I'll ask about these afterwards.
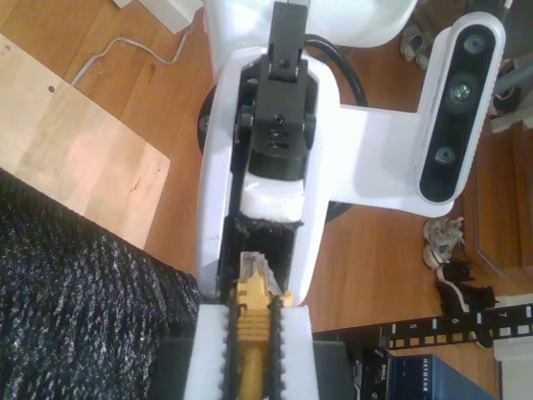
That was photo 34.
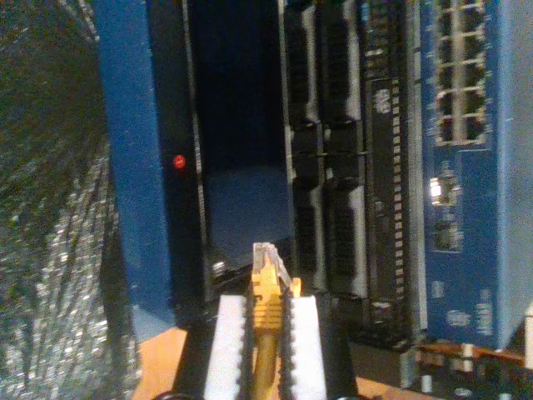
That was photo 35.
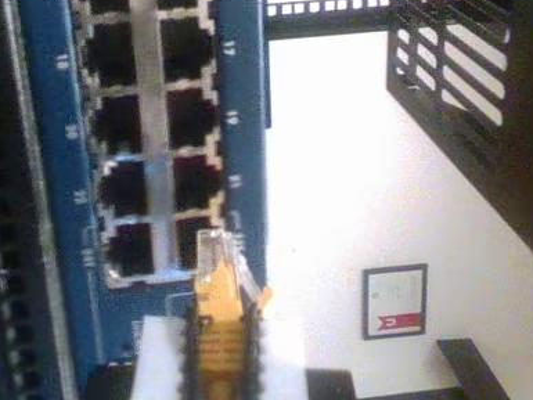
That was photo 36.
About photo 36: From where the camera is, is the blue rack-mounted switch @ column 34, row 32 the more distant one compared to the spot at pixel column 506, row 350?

no

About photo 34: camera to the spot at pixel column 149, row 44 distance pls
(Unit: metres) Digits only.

2.17

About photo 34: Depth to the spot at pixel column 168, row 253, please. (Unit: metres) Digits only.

2.05

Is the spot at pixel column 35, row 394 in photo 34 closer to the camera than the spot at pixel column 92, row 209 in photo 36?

no

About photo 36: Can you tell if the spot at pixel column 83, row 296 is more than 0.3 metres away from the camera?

no

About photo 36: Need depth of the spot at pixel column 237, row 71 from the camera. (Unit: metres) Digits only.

0.16

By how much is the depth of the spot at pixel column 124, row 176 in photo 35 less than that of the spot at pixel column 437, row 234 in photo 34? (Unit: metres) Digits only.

3.76

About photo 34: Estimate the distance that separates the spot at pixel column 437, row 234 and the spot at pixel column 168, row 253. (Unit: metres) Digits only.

2.63

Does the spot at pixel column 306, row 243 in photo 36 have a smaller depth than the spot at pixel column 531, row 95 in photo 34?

yes

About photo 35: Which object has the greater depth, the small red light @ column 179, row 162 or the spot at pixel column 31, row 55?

small red light @ column 179, row 162

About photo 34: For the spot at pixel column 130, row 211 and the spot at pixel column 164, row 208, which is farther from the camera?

spot at pixel column 164, row 208

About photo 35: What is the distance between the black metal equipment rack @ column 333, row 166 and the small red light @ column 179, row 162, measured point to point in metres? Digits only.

0.14

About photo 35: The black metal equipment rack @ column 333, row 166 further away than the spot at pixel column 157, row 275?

no

